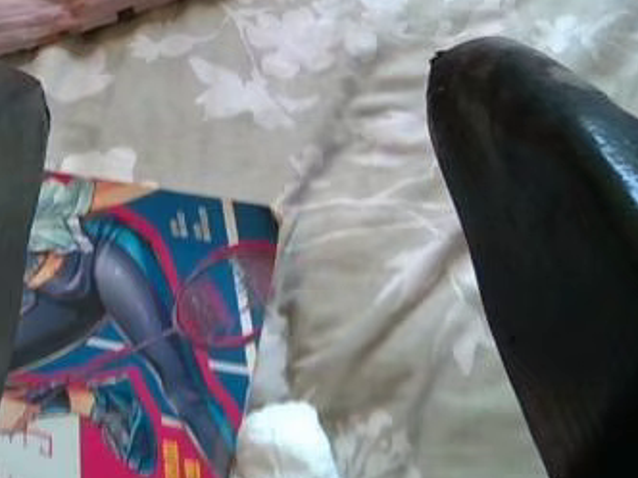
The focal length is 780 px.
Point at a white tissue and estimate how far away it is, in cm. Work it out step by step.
Pixel: (283, 463)
Edges: (234, 474), (328, 439)
Apparent size = sqrt((328 - 234)^2 + (474 - 439)^2) = 100 px
Physical size ≈ 3.8 cm
Distance from the camera = focal length * physical size / apparent size = 780 * 3.8 / 100 = 29.6 cm
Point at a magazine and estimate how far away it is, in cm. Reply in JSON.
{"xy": [147, 277], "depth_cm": 34.8}
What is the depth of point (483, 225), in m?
0.088
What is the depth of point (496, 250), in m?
0.085
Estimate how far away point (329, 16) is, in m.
0.446
